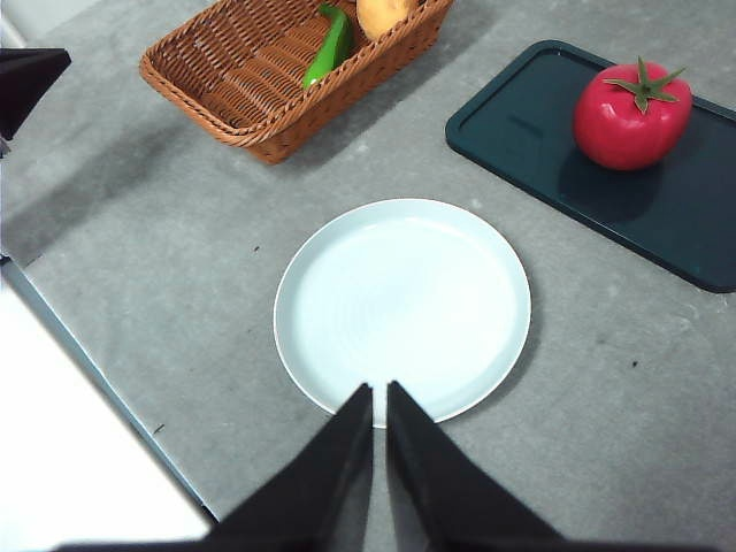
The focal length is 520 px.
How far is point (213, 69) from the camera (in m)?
0.54
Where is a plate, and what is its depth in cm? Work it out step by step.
Position in the image: (403, 309)
Edge pixels: (277, 297), (529, 319)
Size in pixels = √((529 - 277)² + (319 - 297)²) = 253 px
True size ≈ 18.4 cm
Depth = focal length × true size / size in pixels = 520 × 18.4 / 253 = 37.8 cm
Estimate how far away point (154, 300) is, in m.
0.43
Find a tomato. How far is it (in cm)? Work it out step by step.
Position in the image: (633, 114)
Edge pixels: (584, 89), (676, 142)
Size in pixels = √((676 - 584)² + (142 - 89)²) = 106 px
True size ≈ 7.6 cm
Depth = focal length × true size / size in pixels = 520 × 7.6 / 106 = 37.3 cm
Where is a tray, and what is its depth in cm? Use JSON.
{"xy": [690, 219], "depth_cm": 38.6}
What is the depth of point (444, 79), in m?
0.51
